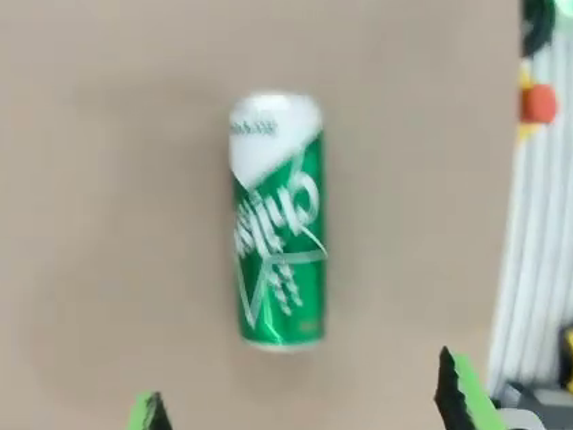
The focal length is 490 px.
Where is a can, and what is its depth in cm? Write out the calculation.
Pixel: (278, 223)
Opposite edges: (274, 91), (283, 349)
Size in pixels = sqrt((283 - 274)**2 + (349 - 91)**2) = 258 px
Physical size ~ 13.6 cm
Depth = focal length * physical size / size in pixels = 490 * 13.6 / 258 = 25.8 cm
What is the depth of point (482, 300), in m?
0.348
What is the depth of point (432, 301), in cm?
33.7
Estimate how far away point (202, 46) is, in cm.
28.0
